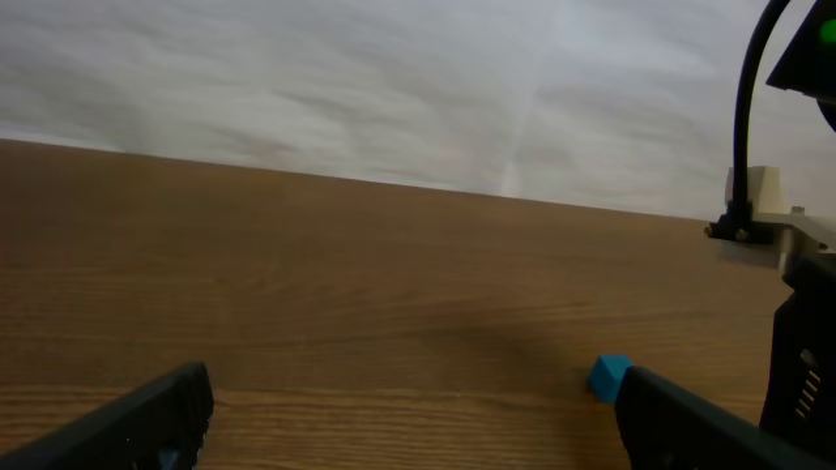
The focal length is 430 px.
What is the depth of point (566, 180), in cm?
68.5
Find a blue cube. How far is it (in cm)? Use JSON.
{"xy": [610, 366], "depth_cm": 34.4}
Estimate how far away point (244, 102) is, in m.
0.564
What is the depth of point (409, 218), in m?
0.561
